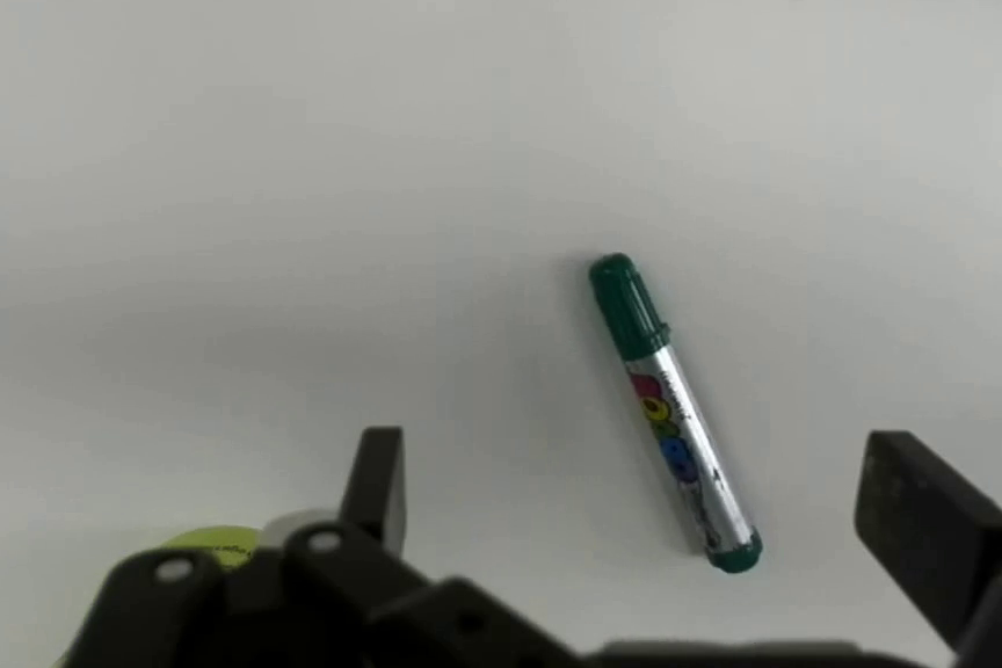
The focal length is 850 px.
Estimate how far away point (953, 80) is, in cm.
27.0
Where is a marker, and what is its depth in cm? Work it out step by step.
Position in the image: (640, 333)
Endpoints: (606, 257), (743, 570)
Size in pixels = sqrt((743 - 606)**2 + (570 - 257)**2) = 342 px
Real size ~ 12.2 cm
Depth = focal length * real size / size in pixels = 850 * 12.2 / 342 = 30.3 cm
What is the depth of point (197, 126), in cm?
27.0
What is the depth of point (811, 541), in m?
0.309
